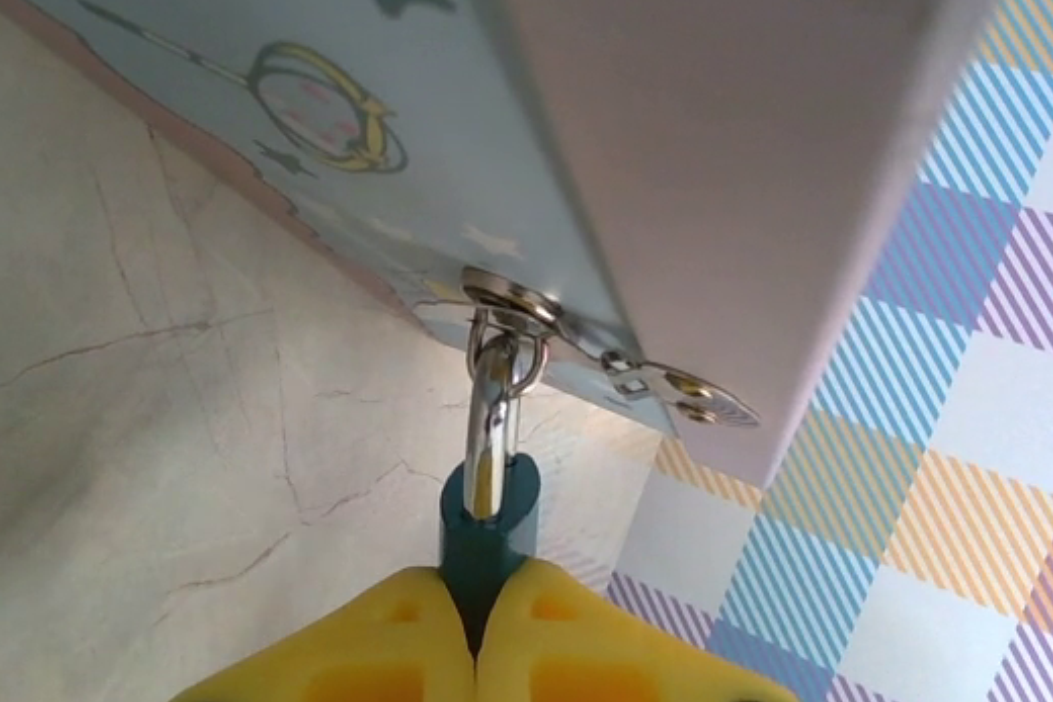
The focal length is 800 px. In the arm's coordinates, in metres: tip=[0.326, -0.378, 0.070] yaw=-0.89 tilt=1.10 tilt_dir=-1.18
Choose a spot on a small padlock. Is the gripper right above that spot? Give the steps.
Small padlock: pixel (489, 524)
Spot straight below the gripper: (161, 464)
Gap right in the picture ≈ 0.005 m
Gap up in the picture ≈ 0.010 m (measured in the arm's xy plane; from this camera angle, the point appears below the landing spot)
Picture right, in the arm's axes = (cos(yaw), sin(yaw)) = (cos(-0.89), sin(-0.89)) = (0.629, -0.777)
Picture up, in the arm's axes = (-sin(yaw), cos(yaw)) = (0.777, 0.629)
Move = gap right * picture right + gap up * picture up = 0.005 * (0.629, -0.777) + 0.010 * (0.777, 0.629) = (0.011, 0.002) m
Target = tip + move = (0.326, -0.378) + (0.011, 0.002) = (0.337, -0.376) m
Distance to move = sqrt(0.011^2 + 0.002^2) = 0.011 m
Lined up (within 0.02 m)? 0.011 < 0.02, so yes
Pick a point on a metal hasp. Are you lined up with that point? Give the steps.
Metal hasp: pixel (614, 359)
Spot straight below the gripper: (161, 464)
Gap right in the picture ≈ 0.035 m
Gap up in the picture ≈ 0.013 m
Picture right, in the arm's axes = (cos(yaw), sin(yaw)) = (cos(-0.89), sin(-0.89)) = (0.629, -0.777)
Picture up, in the arm's axes = (-sin(yaw), cos(yaw)) = (0.777, 0.629)
Move = gap right * picture right + gap up * picture up = 0.035 * (0.629, -0.777) + 0.013 * (0.777, 0.629) = (0.032, -0.019) m
Target = tip + move = (0.326, -0.378) + (0.032, -0.019) = (0.358, -0.397) m
Distance to move = sqrt(0.032^2 + (-0.019)^2) = 0.037 m
Lined up (within 0.02 m)? 0.037 >= 0.02, so no
